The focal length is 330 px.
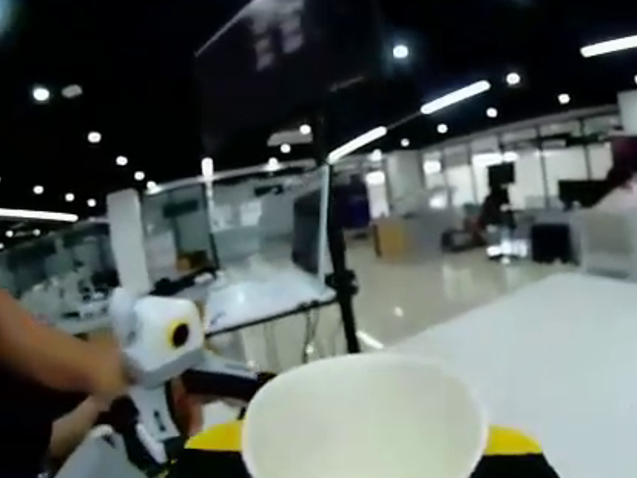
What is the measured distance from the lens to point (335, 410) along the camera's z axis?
98 mm

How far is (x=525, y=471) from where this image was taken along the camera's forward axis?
0.185ft

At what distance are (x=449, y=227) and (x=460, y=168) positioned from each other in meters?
1.114

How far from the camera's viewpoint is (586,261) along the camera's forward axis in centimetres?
157.5

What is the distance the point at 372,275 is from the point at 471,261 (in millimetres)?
1623

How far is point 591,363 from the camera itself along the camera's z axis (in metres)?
0.390

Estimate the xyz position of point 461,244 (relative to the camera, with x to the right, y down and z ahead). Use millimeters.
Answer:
(2565, 55, 5477)

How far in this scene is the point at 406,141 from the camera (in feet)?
18.950

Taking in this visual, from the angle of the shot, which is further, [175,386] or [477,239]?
[477,239]

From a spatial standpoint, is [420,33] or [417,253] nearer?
[420,33]

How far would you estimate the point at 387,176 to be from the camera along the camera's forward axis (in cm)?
592.7

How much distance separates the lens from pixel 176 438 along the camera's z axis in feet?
0.618

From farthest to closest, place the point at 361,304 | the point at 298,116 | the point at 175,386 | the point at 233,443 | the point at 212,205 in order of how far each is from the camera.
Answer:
the point at 212,205 > the point at 361,304 > the point at 298,116 > the point at 175,386 > the point at 233,443

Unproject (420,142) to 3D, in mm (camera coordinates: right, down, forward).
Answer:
(1833, -1835, 5688)

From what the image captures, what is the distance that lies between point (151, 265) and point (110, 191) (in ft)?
6.287

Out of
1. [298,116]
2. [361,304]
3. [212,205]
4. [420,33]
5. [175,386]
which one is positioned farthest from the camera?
[212,205]

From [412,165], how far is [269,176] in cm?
282.8

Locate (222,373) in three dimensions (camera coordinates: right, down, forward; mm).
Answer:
(-93, 124, 280)

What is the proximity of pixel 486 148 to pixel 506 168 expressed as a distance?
4.576 feet

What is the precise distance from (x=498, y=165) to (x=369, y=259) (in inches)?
113.12

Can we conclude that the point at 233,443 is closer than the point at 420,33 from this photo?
Yes

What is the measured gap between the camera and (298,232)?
832mm

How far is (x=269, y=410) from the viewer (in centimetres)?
8.7
